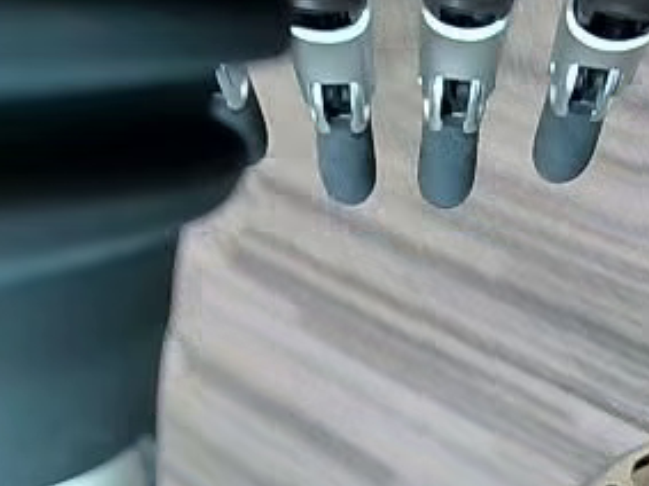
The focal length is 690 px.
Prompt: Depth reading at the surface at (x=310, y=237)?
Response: ~71.9 centimetres

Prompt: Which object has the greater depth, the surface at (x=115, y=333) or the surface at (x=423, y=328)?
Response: the surface at (x=423, y=328)

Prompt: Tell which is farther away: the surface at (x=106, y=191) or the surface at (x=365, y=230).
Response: the surface at (x=365, y=230)

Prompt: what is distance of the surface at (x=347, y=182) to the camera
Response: ~17.7 centimetres

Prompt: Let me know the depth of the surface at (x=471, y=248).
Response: ~63.0 centimetres

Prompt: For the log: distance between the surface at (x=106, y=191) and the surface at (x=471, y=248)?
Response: ~58.5 centimetres

